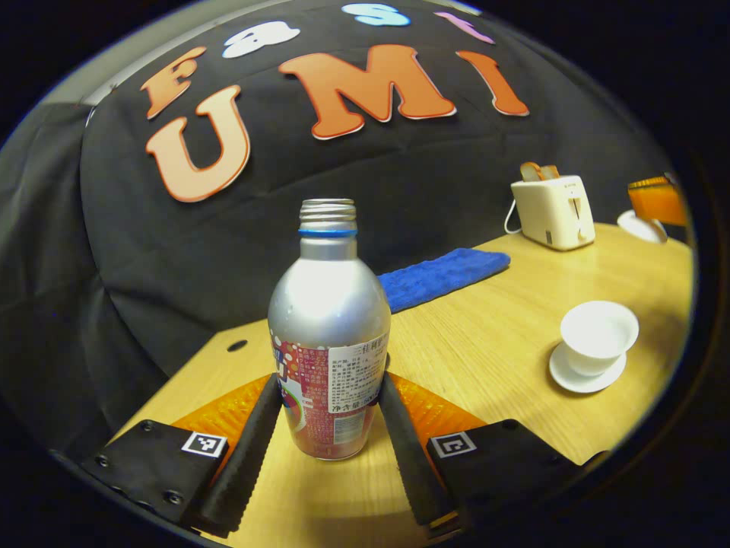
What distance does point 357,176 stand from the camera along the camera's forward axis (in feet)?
1.554

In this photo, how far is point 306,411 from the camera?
100 millimetres

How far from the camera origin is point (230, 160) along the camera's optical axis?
15.94 inches

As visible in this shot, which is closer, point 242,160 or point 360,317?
point 360,317

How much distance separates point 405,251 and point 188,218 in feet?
1.674

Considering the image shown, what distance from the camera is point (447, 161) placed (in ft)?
1.666

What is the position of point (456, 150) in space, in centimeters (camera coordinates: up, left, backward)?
(34.4, -24.1, -50.5)

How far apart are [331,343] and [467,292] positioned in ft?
1.073

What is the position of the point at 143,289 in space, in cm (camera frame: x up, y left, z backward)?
(-4.5, 58.5, -44.9)

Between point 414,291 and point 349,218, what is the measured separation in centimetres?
33.0

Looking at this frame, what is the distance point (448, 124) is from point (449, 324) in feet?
1.722

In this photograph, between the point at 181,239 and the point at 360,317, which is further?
the point at 181,239

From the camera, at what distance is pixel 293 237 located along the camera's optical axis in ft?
1.626

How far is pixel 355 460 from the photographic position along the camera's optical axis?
0.139 m

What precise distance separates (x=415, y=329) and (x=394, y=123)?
0.478 m

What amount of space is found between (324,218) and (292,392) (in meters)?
0.091

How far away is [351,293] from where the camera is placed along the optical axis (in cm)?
9.3

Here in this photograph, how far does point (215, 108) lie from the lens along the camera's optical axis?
13.51 inches

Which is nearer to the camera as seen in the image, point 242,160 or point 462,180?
point 242,160

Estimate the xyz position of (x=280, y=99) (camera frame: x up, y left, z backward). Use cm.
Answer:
(43.5, 16.0, -37.5)

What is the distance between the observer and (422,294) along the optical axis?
1.287ft
